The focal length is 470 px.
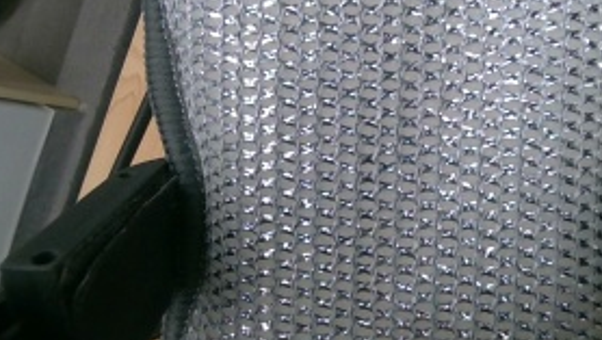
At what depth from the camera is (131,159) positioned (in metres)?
0.31

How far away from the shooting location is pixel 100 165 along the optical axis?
331 mm

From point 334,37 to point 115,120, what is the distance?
0.28 meters

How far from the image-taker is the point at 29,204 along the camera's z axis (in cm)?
136.2

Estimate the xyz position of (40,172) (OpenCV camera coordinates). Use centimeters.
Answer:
(-70.6, 0.4, 134.8)

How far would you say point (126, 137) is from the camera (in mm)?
312

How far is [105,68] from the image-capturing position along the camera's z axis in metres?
1.36

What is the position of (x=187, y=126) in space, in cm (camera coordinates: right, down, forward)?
(-1.9, -0.7, 8.0)

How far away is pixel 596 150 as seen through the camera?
2.88 inches

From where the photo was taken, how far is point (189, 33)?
3.01 inches

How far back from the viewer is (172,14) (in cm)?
7.7

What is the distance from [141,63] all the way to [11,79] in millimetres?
1274

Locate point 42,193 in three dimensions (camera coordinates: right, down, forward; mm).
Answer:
(-714, 64, 1376)

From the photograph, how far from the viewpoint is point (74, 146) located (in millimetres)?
1396
